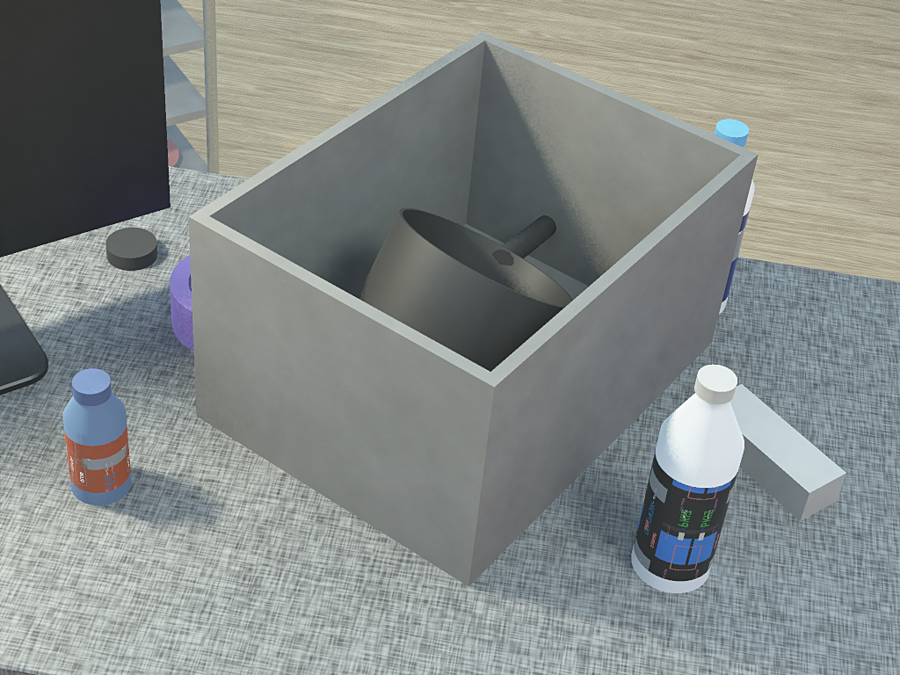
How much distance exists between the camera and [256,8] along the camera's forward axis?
3677 millimetres

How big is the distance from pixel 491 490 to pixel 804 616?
0.927ft

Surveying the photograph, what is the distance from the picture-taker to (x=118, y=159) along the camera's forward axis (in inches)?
55.81

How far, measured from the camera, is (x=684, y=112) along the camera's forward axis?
11.408 feet

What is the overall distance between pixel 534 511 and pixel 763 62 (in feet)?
8.380

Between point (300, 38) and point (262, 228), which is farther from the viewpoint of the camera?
point (300, 38)

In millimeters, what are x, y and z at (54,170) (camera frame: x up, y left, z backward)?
(147, 347, -1386)

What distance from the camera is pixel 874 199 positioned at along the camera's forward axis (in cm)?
328.2

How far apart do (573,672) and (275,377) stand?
13.26 inches

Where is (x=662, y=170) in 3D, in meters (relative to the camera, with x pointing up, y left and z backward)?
(0.152, -0.194, -1.446)

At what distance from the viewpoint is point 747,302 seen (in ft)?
5.186

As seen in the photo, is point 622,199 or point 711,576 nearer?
point 711,576

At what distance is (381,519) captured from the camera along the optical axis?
1.303 meters

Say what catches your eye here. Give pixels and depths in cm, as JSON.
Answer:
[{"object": "pot", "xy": [460, 291], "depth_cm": 127.8}]

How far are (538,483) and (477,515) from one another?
9.8 cm

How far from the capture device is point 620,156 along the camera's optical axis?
1467mm

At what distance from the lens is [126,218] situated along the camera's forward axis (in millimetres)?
1463

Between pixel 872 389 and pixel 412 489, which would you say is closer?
pixel 412 489
